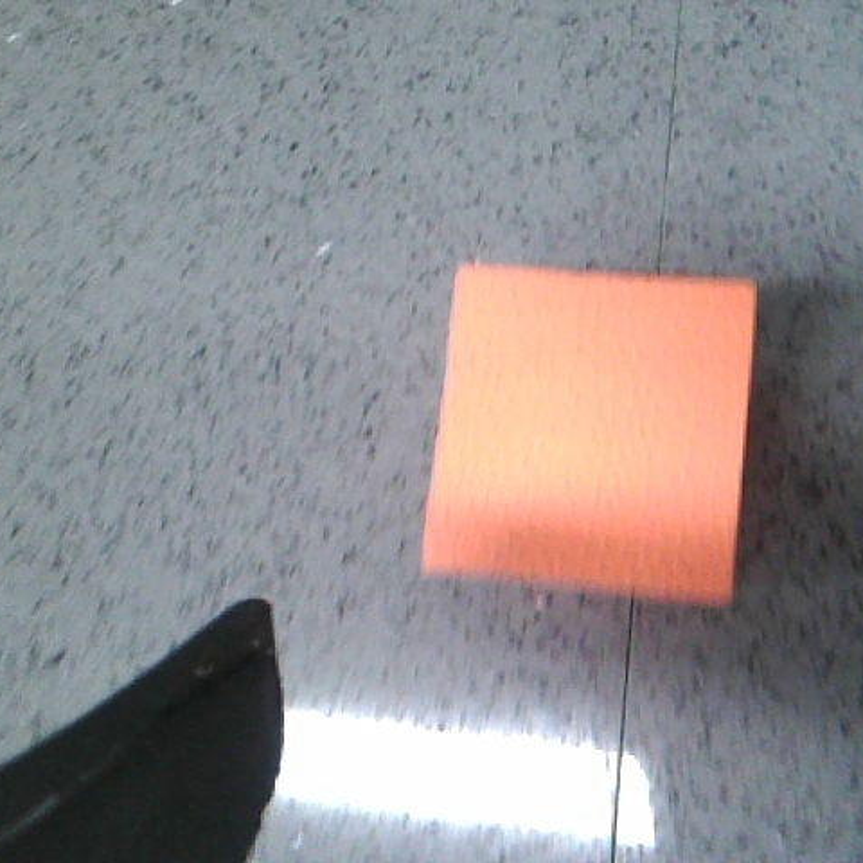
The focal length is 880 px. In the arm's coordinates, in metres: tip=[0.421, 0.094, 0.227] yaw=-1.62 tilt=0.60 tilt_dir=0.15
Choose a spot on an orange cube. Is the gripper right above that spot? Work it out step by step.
Orange cube: pixel (594, 430)
Going straight down, the gripper lands at: (637, 634)
Gap right in the picture: about -0.003 m
Gap up in the picture: about 0.040 m
Picture right, in the arm's axes = (cos(yaw), sin(yaw)) = (cos(-1.62), sin(-1.62)) = (-0.049, -0.999)
Picture up, in the arm's axes = (-sin(yaw), cos(yaw)) = (0.999, -0.049)
Move = gap right * picture right + gap up * picture up = -0.003 * (-0.049, -0.999) + 0.040 * (0.999, -0.049) = (0.040, 0.001) m
New position = tip + move = (0.421, 0.094) + (0.040, 0.001) = (0.461, 0.095) m
Distance to move = sqrt(0.040^2 + 0.001^2) = 0.040 m
Lined up (within 0.02 m)? 0.040 >= 0.02, so no
